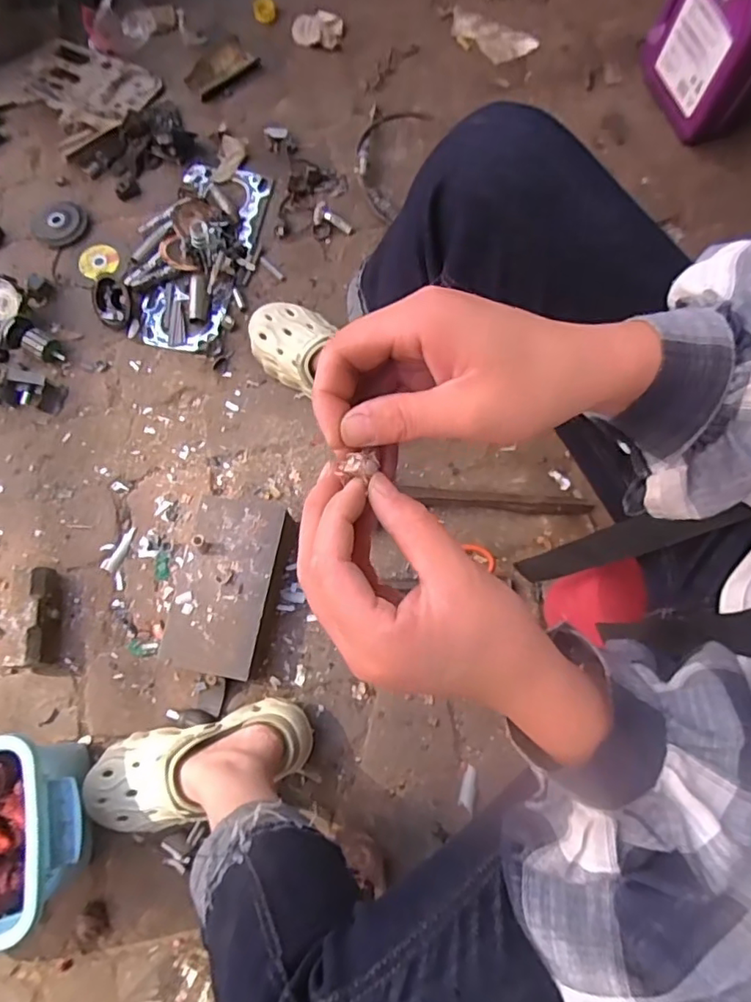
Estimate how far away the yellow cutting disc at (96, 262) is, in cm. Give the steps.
Endpoints: (77, 262), (120, 262)
Real span ≈ 6.8 cm
Span in the image = 120 - 77 = 43 px
Focal length ≈ 570 px
Depth = focal length * real span / span in the image = 570 * 6.8 / 43 = 90.1 cm
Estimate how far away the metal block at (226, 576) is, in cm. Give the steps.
Endpoints: (252, 499), (204, 674)
Real span ≈ 24.2 cm
Span in the image = sqrt((252 - 204)^2 + (674 - 499)^2) = 181 px
Depth = focal length * real span / span in the image = 570 * 24.2 / 181 = 76.2 cm
